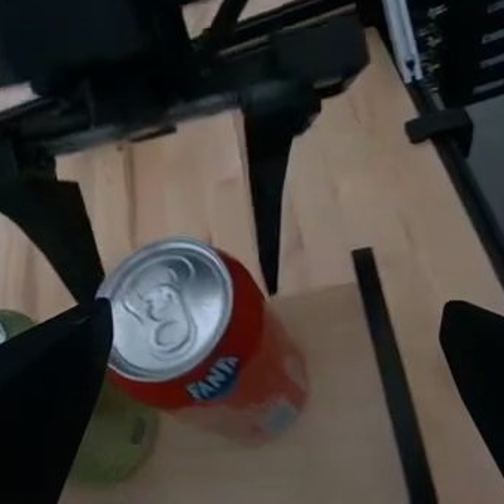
The left-right offset of the dark strip at column 384, row 357 with respect to the end effector is 0.06 meters to the right.
The left-right offset of the orange can at column 198, row 339 with respect to the end effector is 0.02 meters to the left.
In image space, the end effector points at the dark strip at column 384, row 357 after moving down.
On the wrist cam picture, the orange can at column 198, row 339 is away from where the fingers aim, vertically, by 0.03 meters down.
